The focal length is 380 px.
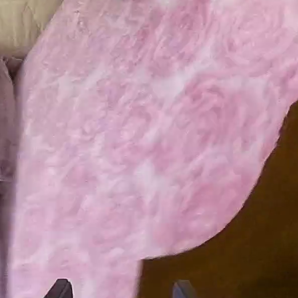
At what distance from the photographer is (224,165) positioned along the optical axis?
1.029ft

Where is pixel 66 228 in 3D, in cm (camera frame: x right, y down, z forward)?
(-11.5, 10.9, 50.8)

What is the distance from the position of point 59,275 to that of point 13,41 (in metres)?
0.734

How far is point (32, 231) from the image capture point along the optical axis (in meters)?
0.601

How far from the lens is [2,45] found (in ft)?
3.209

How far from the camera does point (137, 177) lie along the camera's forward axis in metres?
0.413

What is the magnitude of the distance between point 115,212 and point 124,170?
50 mm

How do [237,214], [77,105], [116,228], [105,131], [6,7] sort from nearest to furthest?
[237,214] < [116,228] < [105,131] < [77,105] < [6,7]

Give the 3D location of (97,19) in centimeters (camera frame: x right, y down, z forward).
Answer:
(-9.4, -24.9, 68.5)

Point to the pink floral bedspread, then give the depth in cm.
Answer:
(154, 103), 43.8 cm

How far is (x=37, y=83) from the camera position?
0.860 metres

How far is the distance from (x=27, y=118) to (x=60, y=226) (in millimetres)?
380

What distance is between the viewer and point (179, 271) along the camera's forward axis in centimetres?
29.3

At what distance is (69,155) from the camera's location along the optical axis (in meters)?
0.580

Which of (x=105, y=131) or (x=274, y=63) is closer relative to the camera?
(x=274, y=63)

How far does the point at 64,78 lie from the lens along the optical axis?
72.6 centimetres

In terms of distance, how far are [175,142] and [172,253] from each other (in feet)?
0.372

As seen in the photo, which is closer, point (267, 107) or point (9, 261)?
point (267, 107)
